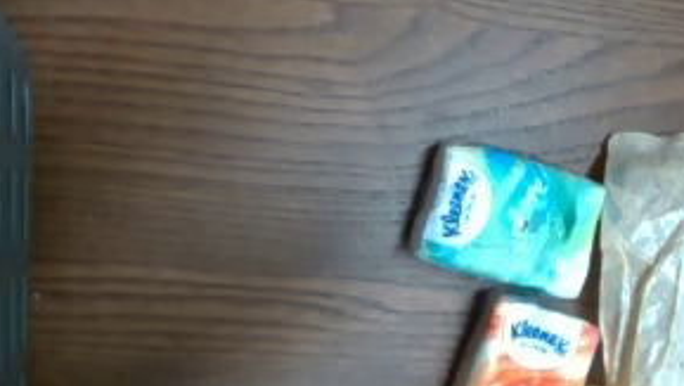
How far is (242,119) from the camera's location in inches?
13.50

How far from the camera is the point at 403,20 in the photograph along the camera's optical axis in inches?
13.70

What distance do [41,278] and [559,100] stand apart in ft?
0.790

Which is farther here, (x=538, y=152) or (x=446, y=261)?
(x=538, y=152)

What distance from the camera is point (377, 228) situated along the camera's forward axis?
0.347 m

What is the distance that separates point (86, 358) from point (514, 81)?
22.4cm

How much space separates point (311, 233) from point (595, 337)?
134 millimetres

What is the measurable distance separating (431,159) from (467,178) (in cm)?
3.1

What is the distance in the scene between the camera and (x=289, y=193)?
34.4 centimetres

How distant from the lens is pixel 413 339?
34.9 cm

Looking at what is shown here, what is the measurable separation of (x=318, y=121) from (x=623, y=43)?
15.1cm

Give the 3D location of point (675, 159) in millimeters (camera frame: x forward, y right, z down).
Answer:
(333, 151, -15)

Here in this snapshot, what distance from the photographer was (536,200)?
32.5 centimetres

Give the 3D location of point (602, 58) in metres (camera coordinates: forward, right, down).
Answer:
(0.355, 0.124, -0.065)

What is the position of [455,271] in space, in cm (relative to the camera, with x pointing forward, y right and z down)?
(32.8, 4.9, 3.4)

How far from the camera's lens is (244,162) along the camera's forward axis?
1.125 feet

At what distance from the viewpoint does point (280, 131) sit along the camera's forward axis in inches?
13.55

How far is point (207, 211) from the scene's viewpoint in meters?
0.342

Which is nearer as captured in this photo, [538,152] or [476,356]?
[476,356]

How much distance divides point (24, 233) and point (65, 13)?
0.309 ft
